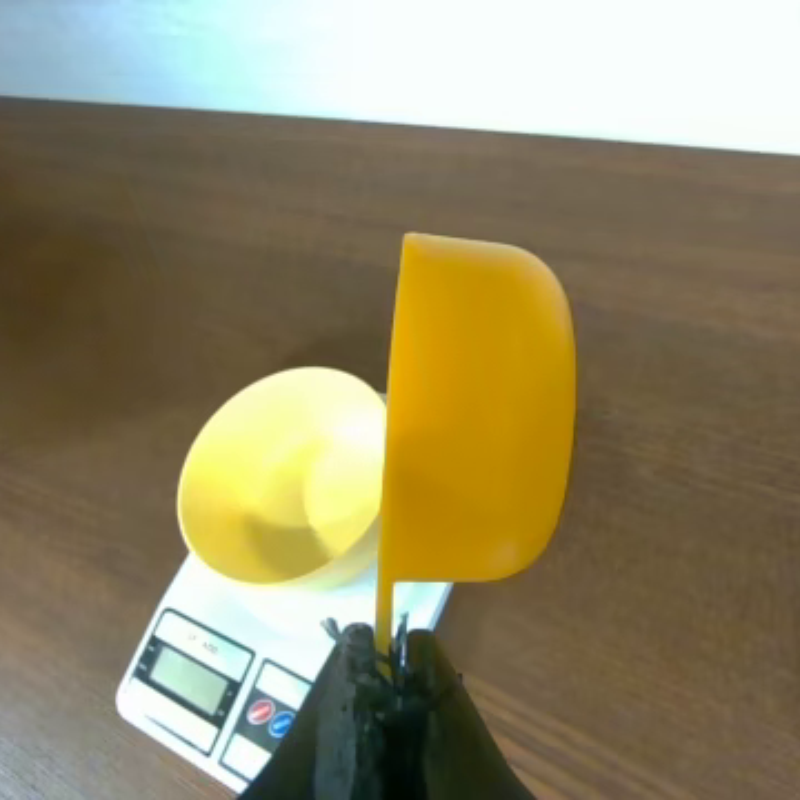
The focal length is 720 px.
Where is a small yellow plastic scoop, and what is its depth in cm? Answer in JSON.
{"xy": [481, 407], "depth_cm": 10.1}
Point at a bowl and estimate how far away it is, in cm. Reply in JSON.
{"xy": [283, 470], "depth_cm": 41.2}
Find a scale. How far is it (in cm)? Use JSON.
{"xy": [234, 647], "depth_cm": 38.7}
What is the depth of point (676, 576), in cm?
36.0
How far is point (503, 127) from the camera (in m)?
0.571
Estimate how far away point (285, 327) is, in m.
0.532
